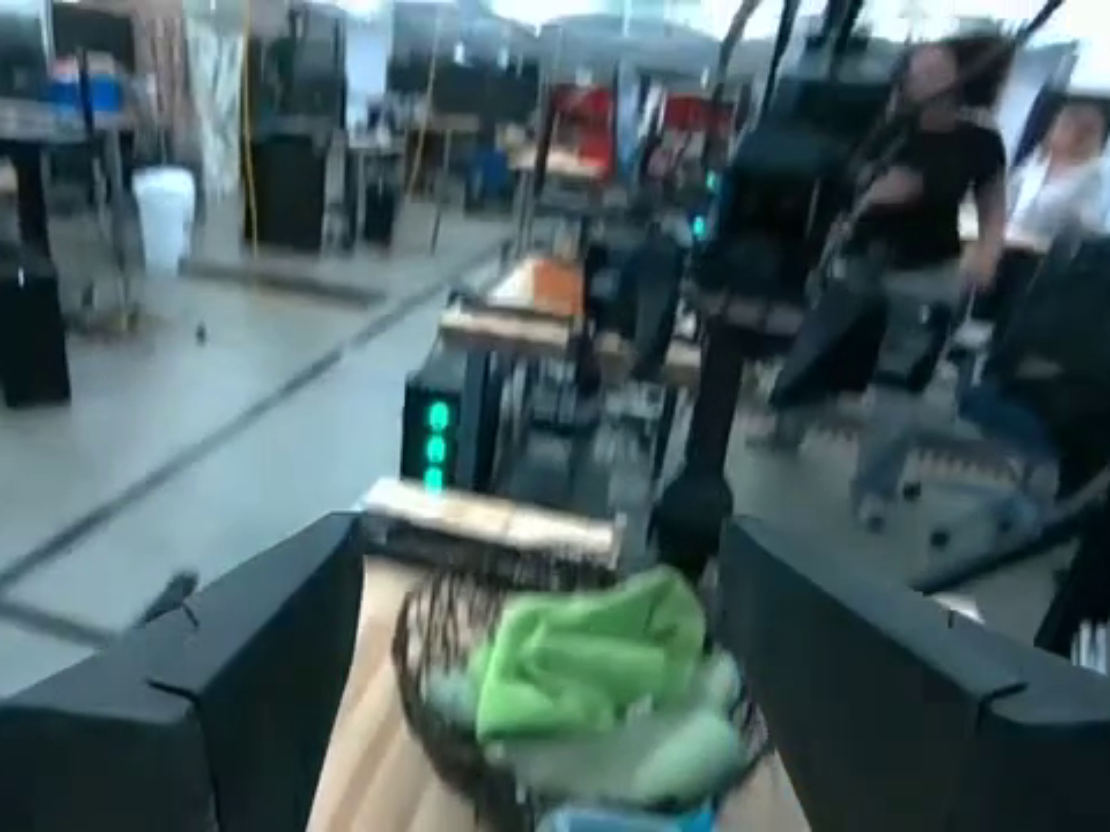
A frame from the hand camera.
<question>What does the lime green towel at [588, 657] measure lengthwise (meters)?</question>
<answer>around 0.192 meters</answer>
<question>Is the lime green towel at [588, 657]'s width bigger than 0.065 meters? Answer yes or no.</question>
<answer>yes</answer>
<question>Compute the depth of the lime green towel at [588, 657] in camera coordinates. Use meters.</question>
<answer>around 0.563 meters</answer>
